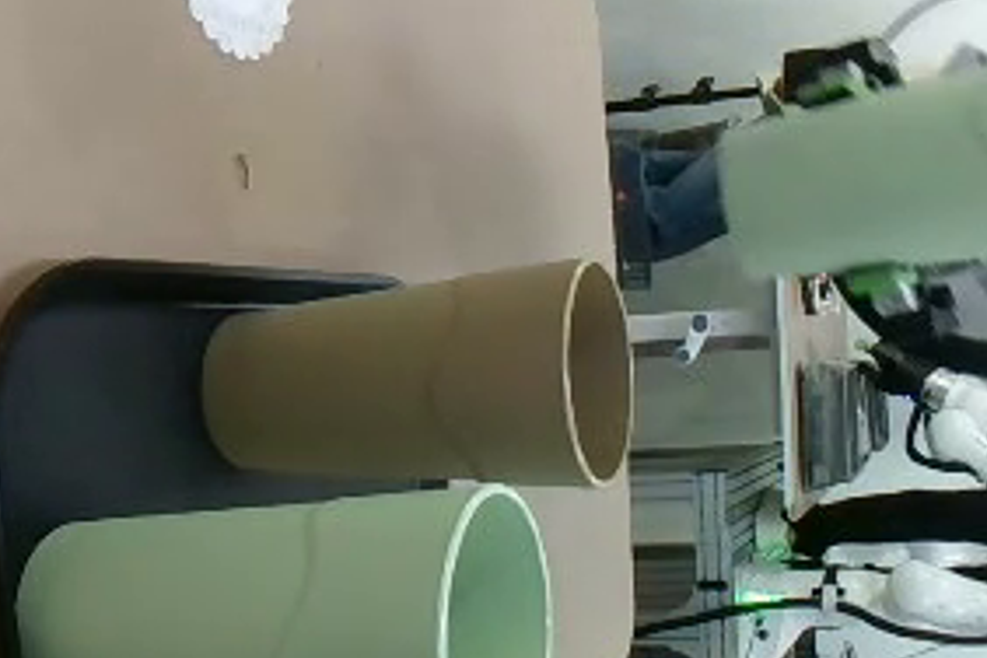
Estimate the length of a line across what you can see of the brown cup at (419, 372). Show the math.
Real span ~ 16.3 cm
Edges: (204, 372), (631, 372)
Apparent span = 631 - 204 = 427 px
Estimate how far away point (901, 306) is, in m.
0.550
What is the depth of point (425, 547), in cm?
32.4
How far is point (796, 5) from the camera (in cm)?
302.8
